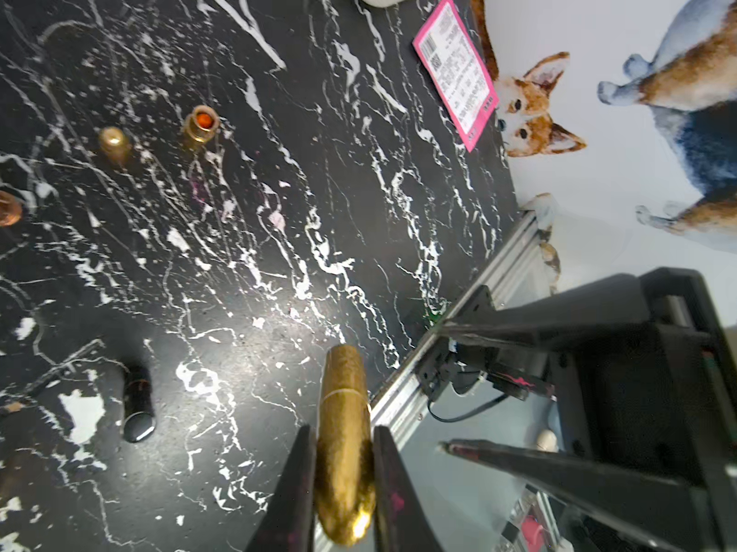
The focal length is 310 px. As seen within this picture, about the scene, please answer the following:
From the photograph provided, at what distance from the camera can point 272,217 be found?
0.995ft

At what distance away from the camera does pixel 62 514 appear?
0.742 feet

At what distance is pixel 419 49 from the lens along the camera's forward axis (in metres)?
0.398

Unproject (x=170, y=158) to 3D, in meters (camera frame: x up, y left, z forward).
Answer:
(0.092, 0.165, 0.245)

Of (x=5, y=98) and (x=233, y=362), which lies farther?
(x=233, y=362)

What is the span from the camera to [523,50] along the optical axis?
0.488m

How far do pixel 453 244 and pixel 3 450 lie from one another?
0.504m

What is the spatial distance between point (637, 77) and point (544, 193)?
19.9 centimetres

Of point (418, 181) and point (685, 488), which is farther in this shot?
point (418, 181)

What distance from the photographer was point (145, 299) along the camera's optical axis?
0.245 metres

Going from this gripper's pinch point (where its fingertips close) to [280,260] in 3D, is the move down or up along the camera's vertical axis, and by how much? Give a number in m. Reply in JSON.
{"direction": "up", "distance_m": 0.064}

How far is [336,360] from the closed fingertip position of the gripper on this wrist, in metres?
0.039

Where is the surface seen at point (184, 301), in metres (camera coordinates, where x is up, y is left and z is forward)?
(-0.021, 0.162, 0.263)

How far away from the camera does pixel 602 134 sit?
0.485 meters

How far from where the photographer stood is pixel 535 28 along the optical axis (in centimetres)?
46.2

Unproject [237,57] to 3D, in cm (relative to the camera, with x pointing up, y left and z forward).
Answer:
(18.5, 11.8, 26.8)

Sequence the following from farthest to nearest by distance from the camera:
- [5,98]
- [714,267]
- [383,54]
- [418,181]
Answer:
1. [714,267]
2. [418,181]
3. [383,54]
4. [5,98]

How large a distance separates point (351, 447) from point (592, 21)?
0.575 m

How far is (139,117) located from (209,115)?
0.067 metres

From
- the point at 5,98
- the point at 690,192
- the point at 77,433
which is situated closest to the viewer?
the point at 5,98

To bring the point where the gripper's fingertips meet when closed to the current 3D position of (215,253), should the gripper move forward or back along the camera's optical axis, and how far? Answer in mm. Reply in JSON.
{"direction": "forward", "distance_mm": 178}

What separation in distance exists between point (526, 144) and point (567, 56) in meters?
0.132

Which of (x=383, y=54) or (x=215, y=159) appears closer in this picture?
(x=215, y=159)

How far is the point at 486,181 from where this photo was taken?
1.707 feet

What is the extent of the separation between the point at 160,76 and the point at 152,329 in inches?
7.60

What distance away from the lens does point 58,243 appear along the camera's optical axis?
20.8 cm

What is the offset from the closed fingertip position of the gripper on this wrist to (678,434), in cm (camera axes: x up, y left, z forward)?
(-0.1, -10.9, 1.4)
